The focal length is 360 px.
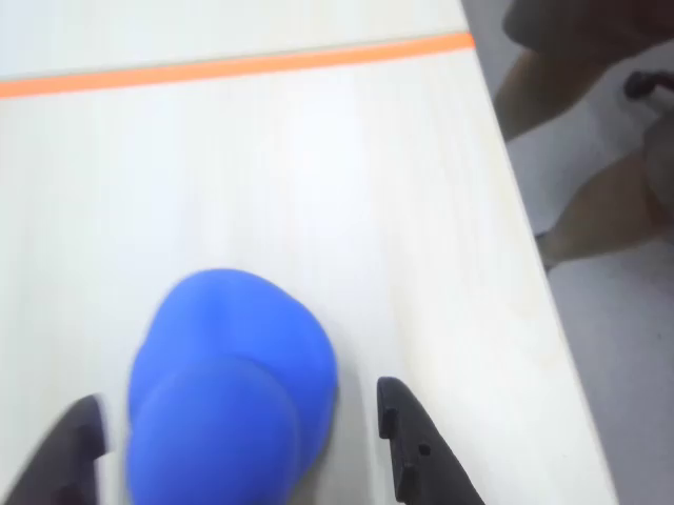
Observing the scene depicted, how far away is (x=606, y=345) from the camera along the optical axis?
2.471ft

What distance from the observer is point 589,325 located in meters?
0.774

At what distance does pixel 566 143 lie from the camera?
2.941 feet

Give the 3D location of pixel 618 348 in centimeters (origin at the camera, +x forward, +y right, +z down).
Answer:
(75.0, 64.1, 14.9)

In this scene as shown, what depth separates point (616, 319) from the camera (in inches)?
30.64

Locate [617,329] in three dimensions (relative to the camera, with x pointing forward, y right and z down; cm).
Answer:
(76.9, 65.4, 11.3)

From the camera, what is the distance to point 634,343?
2.477ft

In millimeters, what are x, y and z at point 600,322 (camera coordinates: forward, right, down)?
(776, 622, 98)

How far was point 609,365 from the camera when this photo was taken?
735mm

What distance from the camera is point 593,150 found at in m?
0.886

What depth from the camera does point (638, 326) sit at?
2.529ft

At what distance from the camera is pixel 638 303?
793 mm
